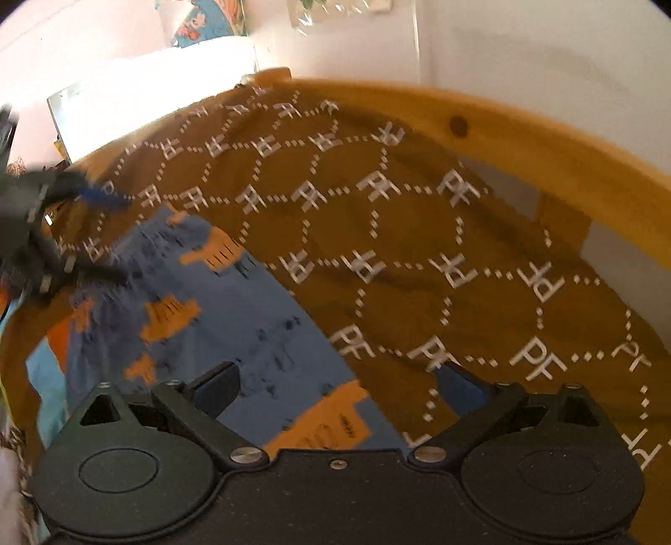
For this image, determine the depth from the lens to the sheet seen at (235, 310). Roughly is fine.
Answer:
about 27 cm
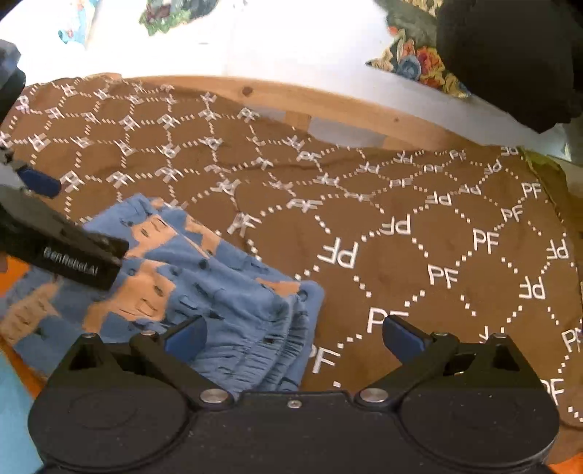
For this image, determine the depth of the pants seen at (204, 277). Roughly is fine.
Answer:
about 17 cm
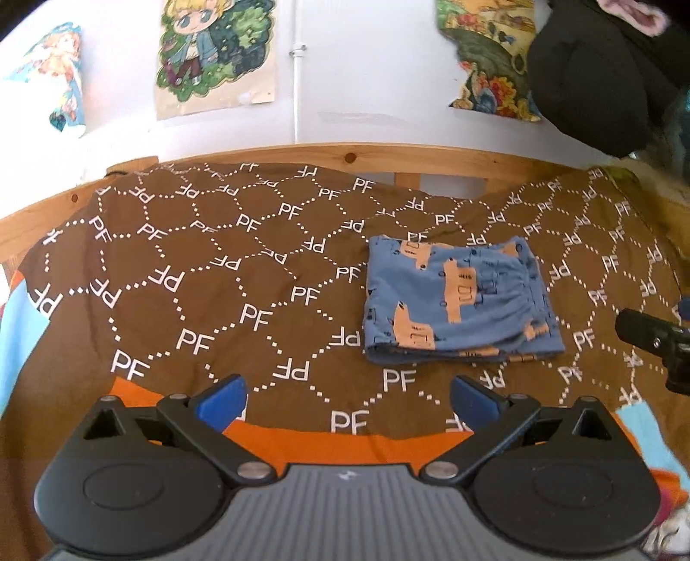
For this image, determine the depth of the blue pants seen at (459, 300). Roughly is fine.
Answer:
about 33 cm
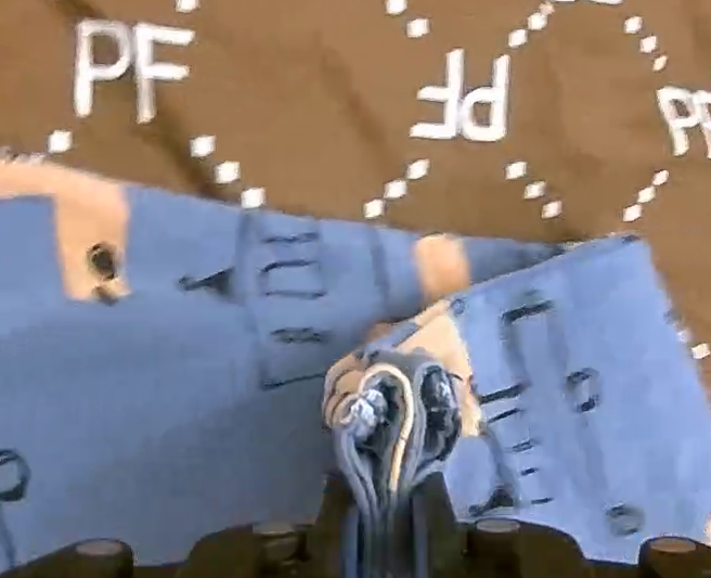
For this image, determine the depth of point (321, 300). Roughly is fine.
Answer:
about 20 cm
